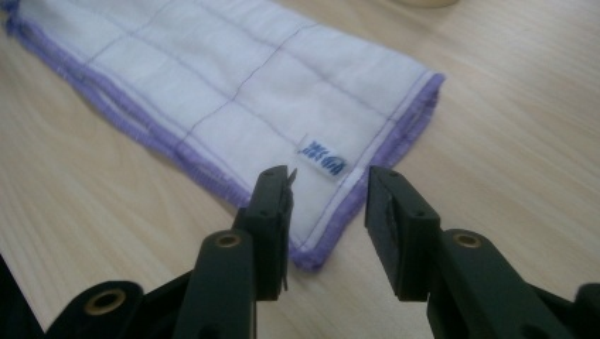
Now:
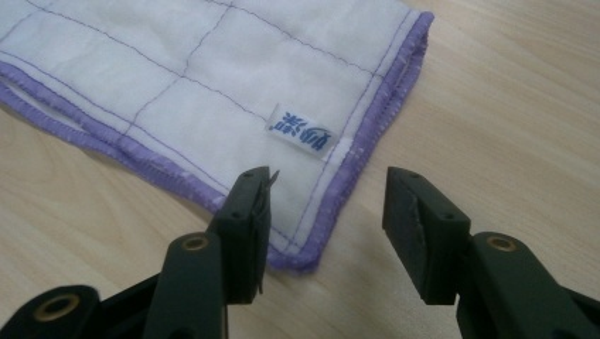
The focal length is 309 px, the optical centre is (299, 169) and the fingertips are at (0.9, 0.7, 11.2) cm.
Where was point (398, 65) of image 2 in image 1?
[410, 114]
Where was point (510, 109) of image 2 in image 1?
[503, 162]
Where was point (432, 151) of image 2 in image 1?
[430, 190]
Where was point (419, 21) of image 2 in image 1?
[432, 80]
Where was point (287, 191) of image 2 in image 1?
[305, 204]
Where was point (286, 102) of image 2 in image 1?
[314, 132]
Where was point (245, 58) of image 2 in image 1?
[285, 92]
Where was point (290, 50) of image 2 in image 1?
[323, 90]
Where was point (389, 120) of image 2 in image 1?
[397, 158]
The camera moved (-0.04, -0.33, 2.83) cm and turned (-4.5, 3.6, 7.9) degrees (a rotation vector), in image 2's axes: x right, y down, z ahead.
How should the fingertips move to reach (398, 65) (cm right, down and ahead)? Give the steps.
In image 1: (410, 114)
Lens distortion: small
Corrected for the turn = (410, 114) rotated by (4.5, -3.6, -7.9) degrees = (380, 76)
Shift in x = 380 - 398 = -18 px
Pixels from centre = 380 - 299 = 81 px
Depth = (focal length × move right - pixels from centre × move ahead) / shift = (309 × (-0.04) - 81 × 2.83) / (-18) = (-12.36 - 229.23) / (-18) = -241.59 / (-18) = 13.4 cm
Right of the camera = (x - centre x) × depth / focal length = (398 - 299) × 13.4 / 309 = 4.3 cm
Down from the camera = (y - centre y) × depth / focal length = (65 - 169) × 13.4 / 309 = -4.5 cm
From the fingertips = (right, down, depth) - fingertips = (4.3, -4.5, 13.4) - (0.9, 0.7, 11.2) = (3.4, -5.2, 2.2) cm
Between the fingers? no
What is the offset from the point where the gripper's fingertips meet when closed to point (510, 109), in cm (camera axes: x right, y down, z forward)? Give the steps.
In image 1: (503, 162)
Lens distortion: small
Corrected for the turn = (503, 162) rotated by (4.5, -3.6, -7.9) degrees = (473, 113)
Shift in x = 473 - 510 = -37 px
Pixels from centre = 473 - 299 = 174 px
Depth = (focal length × move right - pixels from centre × move ahead) / shift = (309 × (-0.04) - 174 × 2.83) / (-37) = (-12.36 - 492.42) / (-37) = -504.78 / (-37) = 13.6 cm
Right of the camera = (x - centre x) × depth / focal length = (510 - 299) × 13.6 / 309 = 9.3 cm
Down from the camera = (y - centre y) × depth / focal length = (109 - 169) × 13.6 / 309 = -2.6 cm
From the fingertips = (right, down, depth) - fingertips = (9.3, -2.6, 13.6) - (0.9, 0.7, 11.2) = (8.4, -3.3, 2.4) cm
Between the fingers? no
